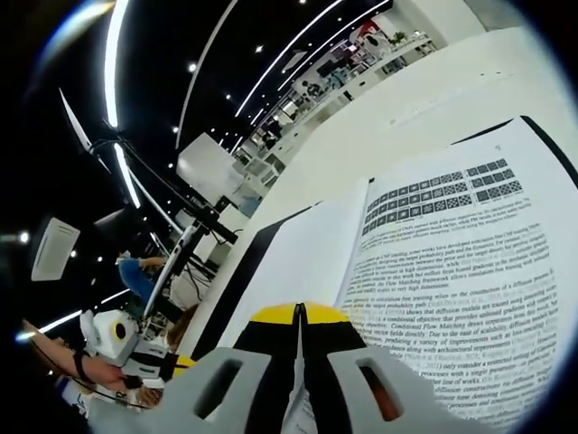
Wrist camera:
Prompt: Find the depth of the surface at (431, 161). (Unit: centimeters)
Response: approx. 13.1 centimeters

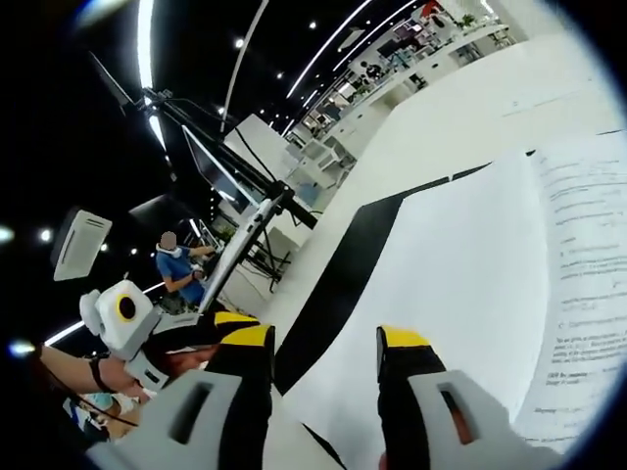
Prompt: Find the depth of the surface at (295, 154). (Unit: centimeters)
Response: approx. 340.9 centimeters

